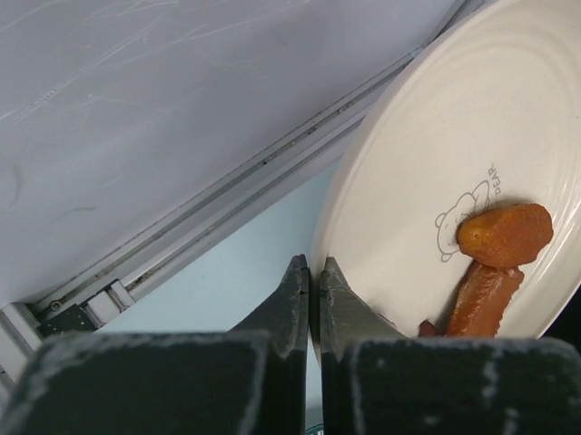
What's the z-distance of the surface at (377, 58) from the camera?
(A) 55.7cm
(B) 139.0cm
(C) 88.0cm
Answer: (A)
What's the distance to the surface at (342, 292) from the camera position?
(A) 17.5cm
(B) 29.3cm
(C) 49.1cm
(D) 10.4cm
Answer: (D)
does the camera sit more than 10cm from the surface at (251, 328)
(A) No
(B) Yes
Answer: (A)
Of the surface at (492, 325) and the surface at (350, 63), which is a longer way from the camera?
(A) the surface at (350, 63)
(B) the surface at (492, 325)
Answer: (A)
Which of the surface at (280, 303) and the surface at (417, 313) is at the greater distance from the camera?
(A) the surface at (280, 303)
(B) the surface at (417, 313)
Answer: (B)
